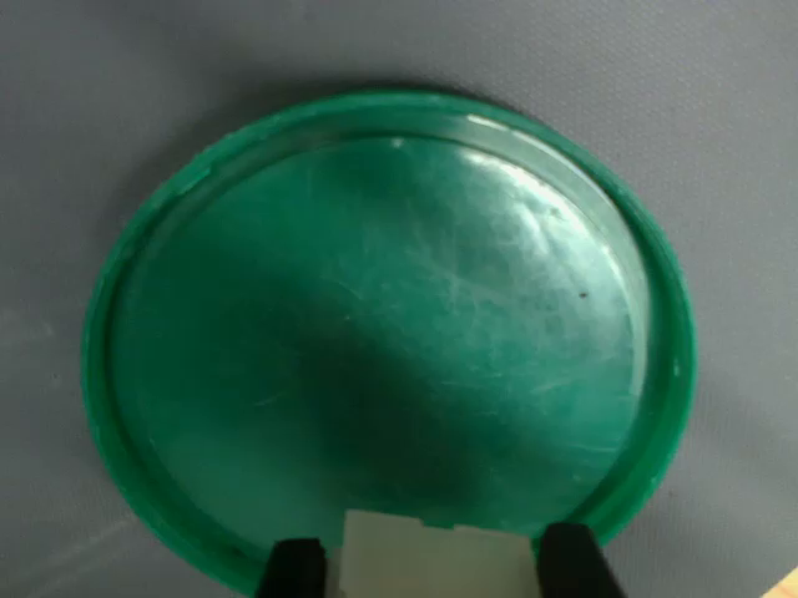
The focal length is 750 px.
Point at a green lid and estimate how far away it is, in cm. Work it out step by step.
Position in the image: (394, 302)
Edge pixels: (83, 375), (682, 285)
Apparent size = √((682 − 83)² + (375 − 285)²) = 606 px
True size ≈ 8.4 cm
Depth = focal length × true size / apparent size = 750 × 8.4 / 606 = 10.4 cm
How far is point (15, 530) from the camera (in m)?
0.13
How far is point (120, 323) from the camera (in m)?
0.11
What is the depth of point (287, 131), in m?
0.10
